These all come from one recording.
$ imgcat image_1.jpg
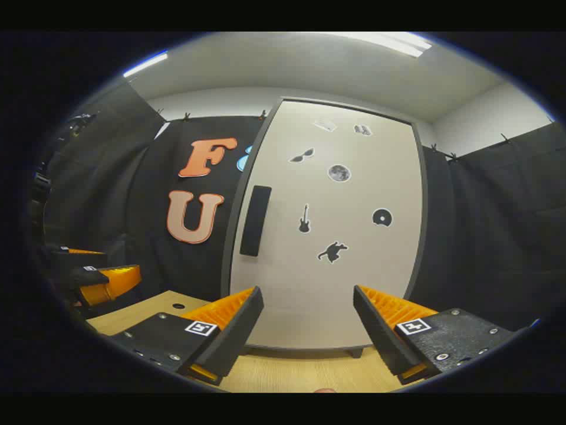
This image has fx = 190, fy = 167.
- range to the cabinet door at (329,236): 13.3 inches
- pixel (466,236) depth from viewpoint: 28.8 inches
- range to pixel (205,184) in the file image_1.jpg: 36.1 inches
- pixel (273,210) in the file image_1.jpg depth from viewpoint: 13.9 inches
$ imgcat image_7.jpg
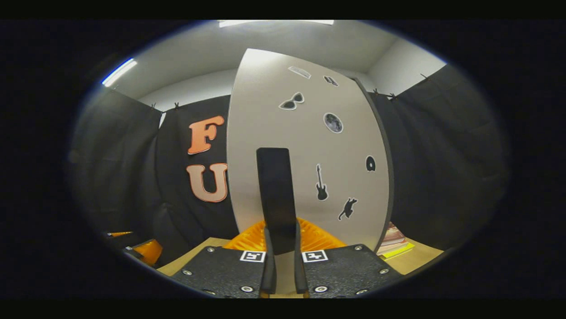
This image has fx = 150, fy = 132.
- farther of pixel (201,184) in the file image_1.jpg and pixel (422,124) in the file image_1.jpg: pixel (422,124) in the file image_1.jpg
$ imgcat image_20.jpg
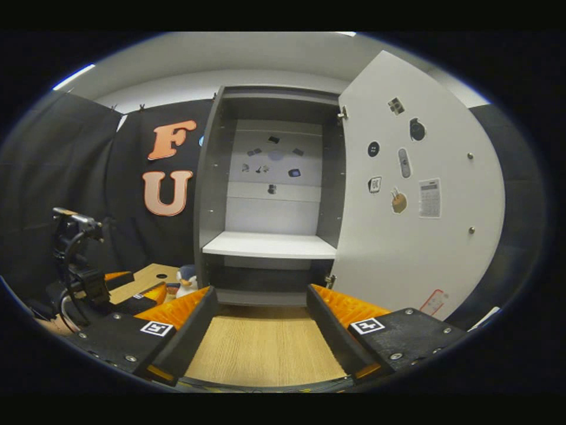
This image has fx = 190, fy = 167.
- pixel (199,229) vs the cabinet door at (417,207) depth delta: 9.5 inches
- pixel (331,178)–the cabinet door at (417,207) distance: 18.2 inches
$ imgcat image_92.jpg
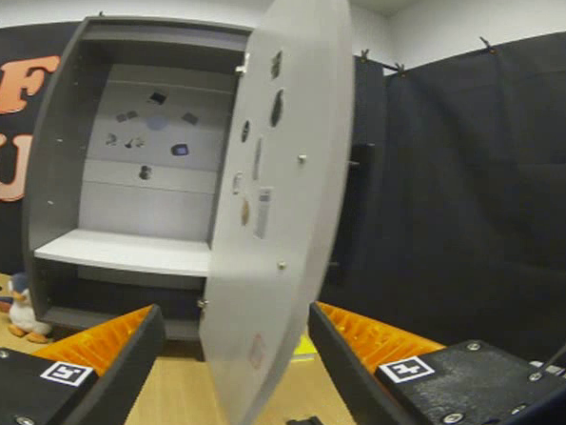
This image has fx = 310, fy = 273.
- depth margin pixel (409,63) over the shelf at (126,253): 42.1 inches
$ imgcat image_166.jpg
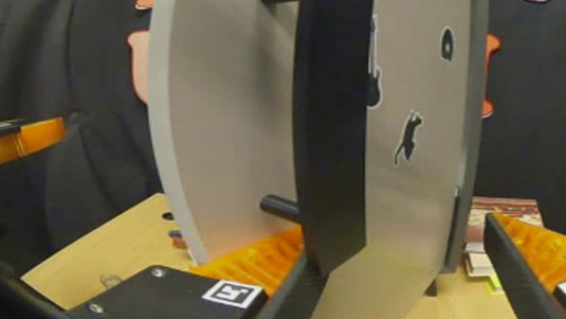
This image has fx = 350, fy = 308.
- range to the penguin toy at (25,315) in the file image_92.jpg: 20.9 inches
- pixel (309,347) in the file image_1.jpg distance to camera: 12.4 inches
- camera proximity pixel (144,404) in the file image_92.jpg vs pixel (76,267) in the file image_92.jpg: pixel (144,404) in the file image_92.jpg
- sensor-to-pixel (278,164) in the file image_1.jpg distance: 14.9 inches
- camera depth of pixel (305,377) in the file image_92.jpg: 24.2 inches
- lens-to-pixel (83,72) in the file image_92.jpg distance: 20.6 inches
